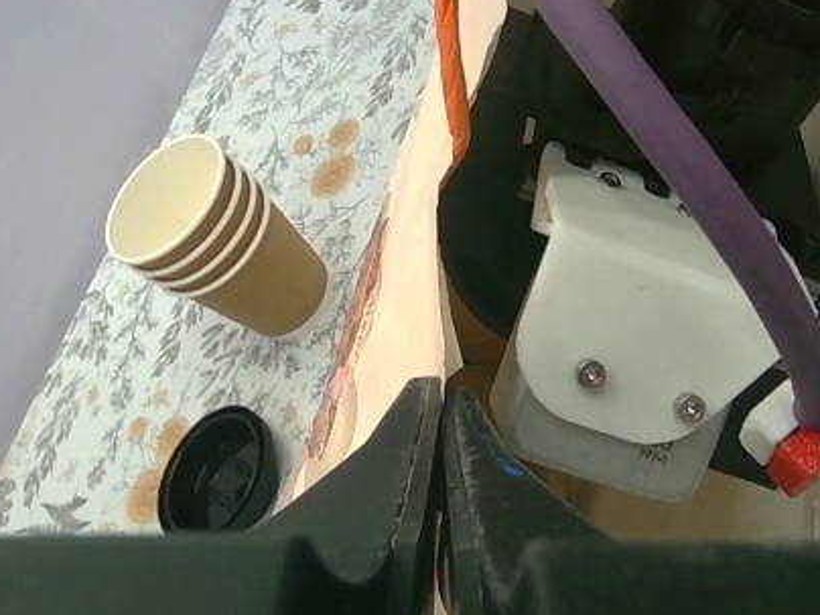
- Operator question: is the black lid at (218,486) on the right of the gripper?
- No
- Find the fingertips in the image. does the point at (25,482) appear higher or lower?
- Lower
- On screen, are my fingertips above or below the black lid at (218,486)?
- Above
